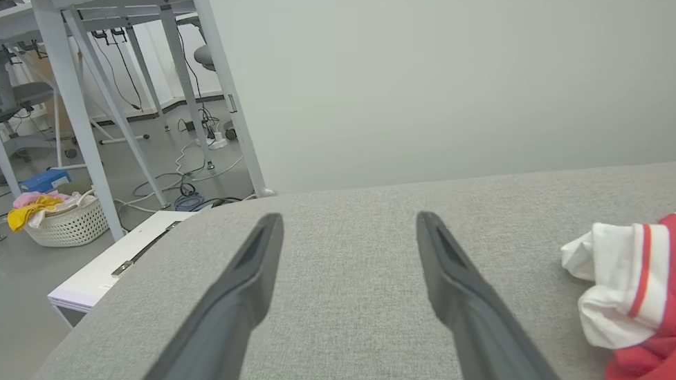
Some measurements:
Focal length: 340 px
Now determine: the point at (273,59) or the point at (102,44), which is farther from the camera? point at (102,44)
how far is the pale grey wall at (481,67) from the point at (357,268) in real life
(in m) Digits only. 0.454
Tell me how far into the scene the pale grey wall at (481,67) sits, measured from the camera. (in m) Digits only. 0.578
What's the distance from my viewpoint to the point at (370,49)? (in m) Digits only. 0.588
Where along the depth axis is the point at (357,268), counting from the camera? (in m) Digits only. 0.301
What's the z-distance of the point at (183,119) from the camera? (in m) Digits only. 2.707
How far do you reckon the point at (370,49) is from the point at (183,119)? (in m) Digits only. 2.510
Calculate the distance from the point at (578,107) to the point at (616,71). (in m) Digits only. 0.074
